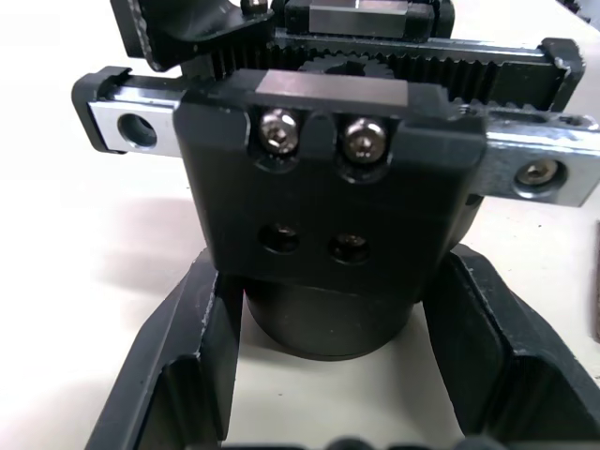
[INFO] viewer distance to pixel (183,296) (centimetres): 6.7
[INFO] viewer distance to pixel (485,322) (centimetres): 6.1
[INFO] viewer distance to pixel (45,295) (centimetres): 10.0
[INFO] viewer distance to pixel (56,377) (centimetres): 8.5
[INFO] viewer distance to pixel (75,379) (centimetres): 8.4
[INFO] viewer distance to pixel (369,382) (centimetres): 8.5
